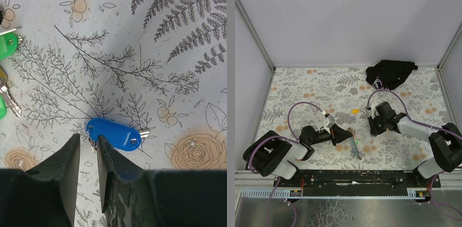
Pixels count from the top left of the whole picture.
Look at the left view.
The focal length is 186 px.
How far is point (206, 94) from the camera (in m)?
0.139
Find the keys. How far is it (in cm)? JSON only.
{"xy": [115, 134], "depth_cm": 15.6}
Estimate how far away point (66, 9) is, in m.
0.141
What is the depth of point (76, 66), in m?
0.153
